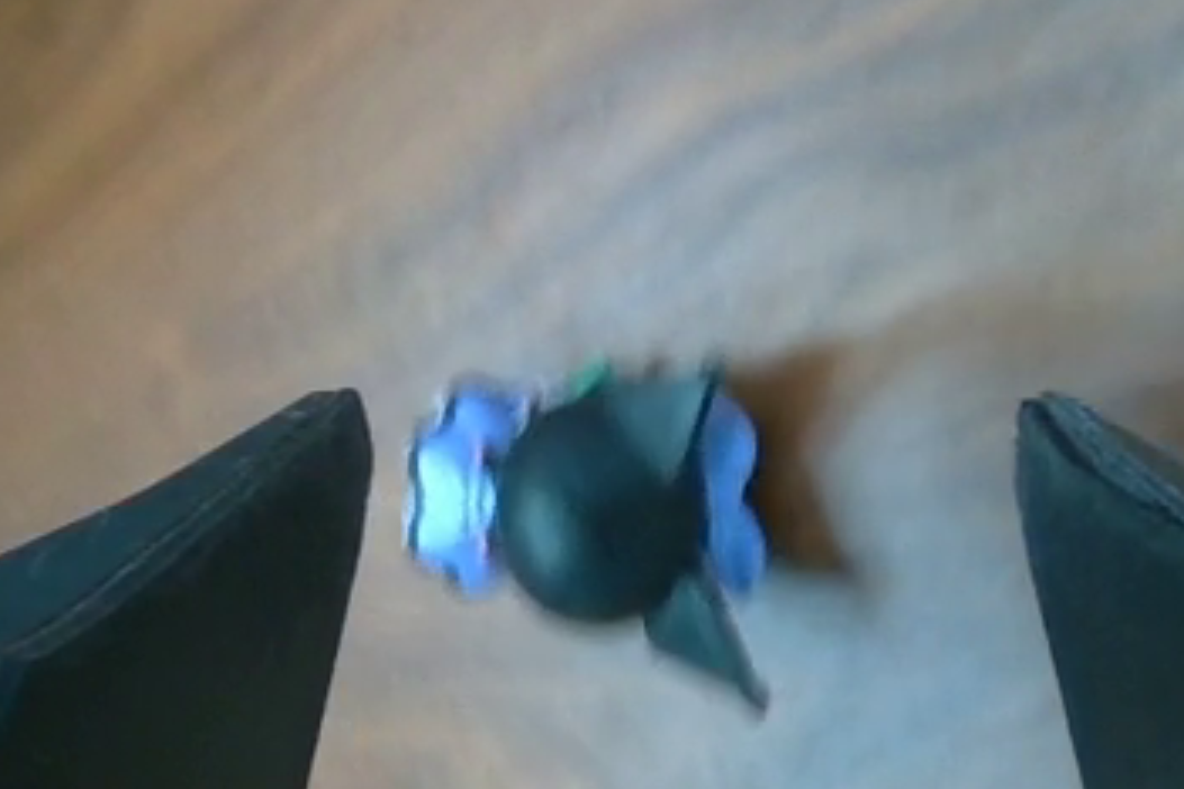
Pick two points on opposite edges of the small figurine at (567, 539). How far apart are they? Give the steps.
Actual size ≈ 5.5 cm
Edges: (409, 539), (764, 539)
Apparent size = 764 - 409 = 355 px
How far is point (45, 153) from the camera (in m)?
0.300
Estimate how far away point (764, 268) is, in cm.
20.4
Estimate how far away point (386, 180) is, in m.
0.244
